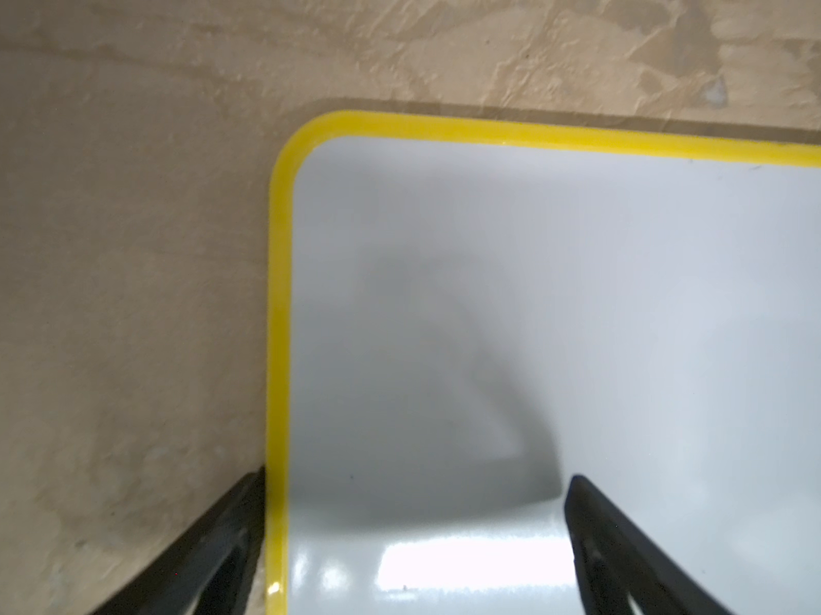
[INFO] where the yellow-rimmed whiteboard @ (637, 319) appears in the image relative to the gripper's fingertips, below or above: Above.
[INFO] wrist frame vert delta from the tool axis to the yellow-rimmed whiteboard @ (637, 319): Up by 4.2 cm.
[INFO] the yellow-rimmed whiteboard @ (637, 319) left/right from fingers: Right by 5.8 cm.
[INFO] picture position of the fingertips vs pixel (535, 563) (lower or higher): Higher.
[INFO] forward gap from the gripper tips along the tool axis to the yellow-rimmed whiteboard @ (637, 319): 1.7 cm.
